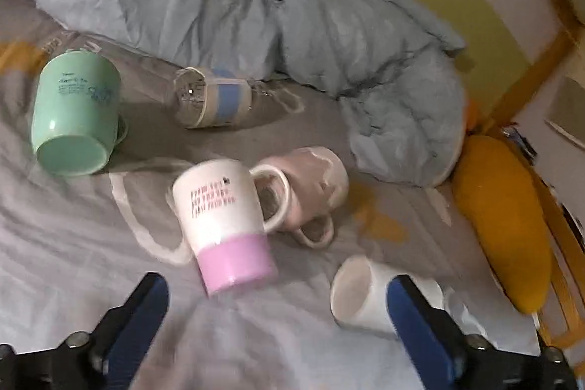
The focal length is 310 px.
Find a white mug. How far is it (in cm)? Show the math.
Location: (216, 204)
Endpoints: (221, 158), (256, 280)
Apparent size = √((256 − 221)² + (280 − 158)²) = 127 px
Real size ≈ 10.8 cm
Distance = focal length × real size ÷ apparent size = 310 × 10.8 ÷ 127 = 26.4 cm
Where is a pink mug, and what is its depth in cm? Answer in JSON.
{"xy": [317, 177], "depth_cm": 32.7}
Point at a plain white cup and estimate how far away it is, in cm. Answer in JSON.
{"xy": [361, 281], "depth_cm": 29.1}
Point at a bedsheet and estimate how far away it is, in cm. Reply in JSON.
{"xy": [278, 349], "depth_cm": 25.2}
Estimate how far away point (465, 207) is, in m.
0.75
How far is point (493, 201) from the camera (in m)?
0.68
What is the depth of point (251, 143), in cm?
43.0
